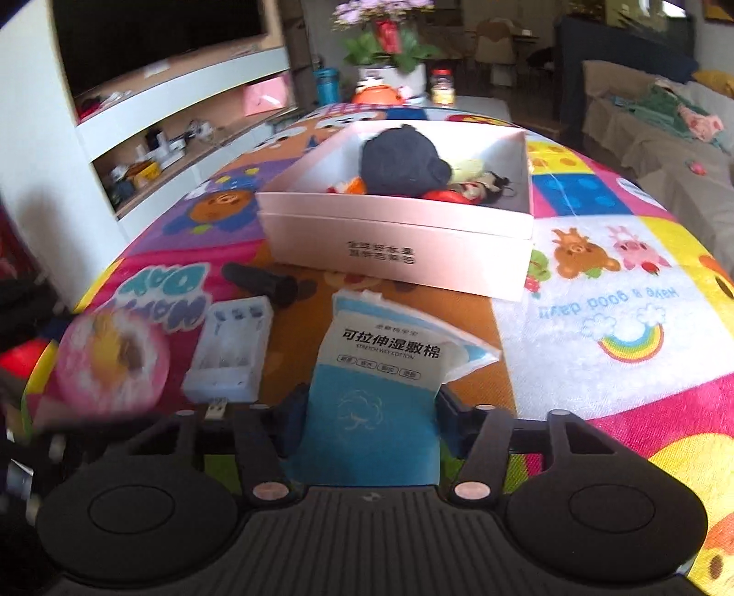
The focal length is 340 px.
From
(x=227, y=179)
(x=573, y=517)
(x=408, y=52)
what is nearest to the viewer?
(x=573, y=517)

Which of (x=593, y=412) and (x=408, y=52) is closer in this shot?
(x=593, y=412)

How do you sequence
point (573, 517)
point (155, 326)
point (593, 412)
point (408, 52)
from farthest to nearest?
point (408, 52), point (155, 326), point (593, 412), point (573, 517)

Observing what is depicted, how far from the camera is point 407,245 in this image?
22.9 centimetres

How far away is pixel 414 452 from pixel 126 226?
1.789 meters

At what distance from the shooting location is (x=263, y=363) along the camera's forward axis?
21.3 cm

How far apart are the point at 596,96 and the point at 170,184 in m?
2.320

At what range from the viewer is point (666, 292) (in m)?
0.199

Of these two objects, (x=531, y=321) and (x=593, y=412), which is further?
(x=531, y=321)

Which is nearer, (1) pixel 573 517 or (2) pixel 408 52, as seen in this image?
(1) pixel 573 517

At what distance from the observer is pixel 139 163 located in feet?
4.757

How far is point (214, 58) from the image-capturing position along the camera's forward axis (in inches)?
62.53

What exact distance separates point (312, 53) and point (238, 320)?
3.095 metres

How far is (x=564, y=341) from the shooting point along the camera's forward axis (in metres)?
0.198

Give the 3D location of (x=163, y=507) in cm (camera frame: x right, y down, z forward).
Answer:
(-3.7, 3.5, 4.5)

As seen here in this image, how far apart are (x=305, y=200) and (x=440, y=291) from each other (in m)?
0.116

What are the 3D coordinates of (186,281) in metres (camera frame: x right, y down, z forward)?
(-0.177, -0.028, 0.292)

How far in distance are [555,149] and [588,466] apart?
19.03 inches

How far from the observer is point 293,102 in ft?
7.271

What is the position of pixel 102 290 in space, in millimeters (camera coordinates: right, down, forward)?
(-302, -23, 296)

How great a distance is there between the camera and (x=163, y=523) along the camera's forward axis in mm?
42

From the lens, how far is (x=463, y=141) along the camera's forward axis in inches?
13.73

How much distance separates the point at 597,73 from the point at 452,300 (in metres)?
1.971
